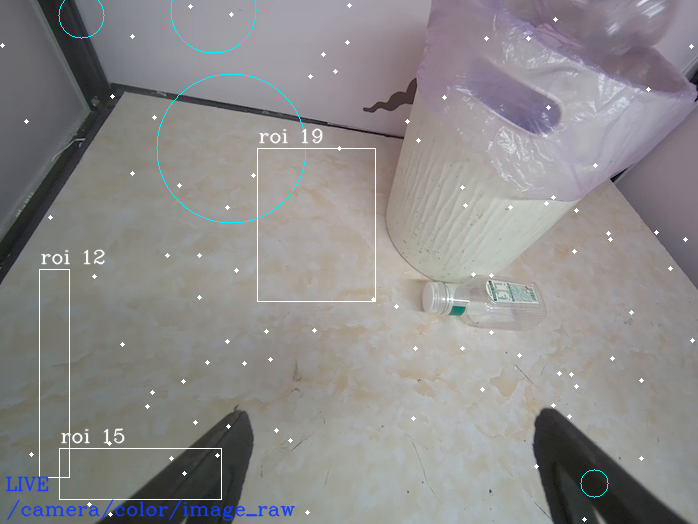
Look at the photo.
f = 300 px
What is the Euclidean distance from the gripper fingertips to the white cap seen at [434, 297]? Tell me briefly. 29.6 centimetres in a straight line.
